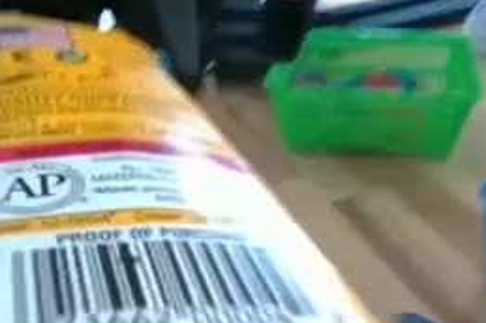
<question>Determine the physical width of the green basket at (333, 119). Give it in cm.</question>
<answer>14.9 cm</answer>
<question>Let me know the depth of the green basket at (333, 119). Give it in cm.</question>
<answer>45.4 cm</answer>
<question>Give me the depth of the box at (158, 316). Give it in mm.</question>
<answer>49 mm</answer>
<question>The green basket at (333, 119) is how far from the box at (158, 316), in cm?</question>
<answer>42.4 cm</answer>
